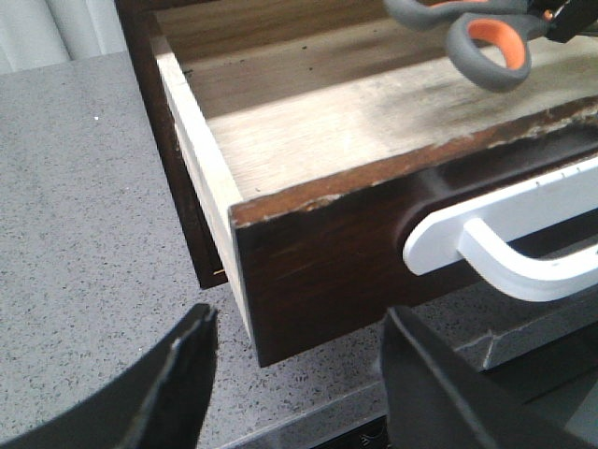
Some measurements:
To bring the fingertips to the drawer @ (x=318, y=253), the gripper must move 0.6 centimeters to the right, 0.9 centimeters up and 2.9 centimeters forward.
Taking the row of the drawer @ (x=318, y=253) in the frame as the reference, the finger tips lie below it.
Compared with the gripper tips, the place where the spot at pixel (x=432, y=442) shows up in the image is lower.
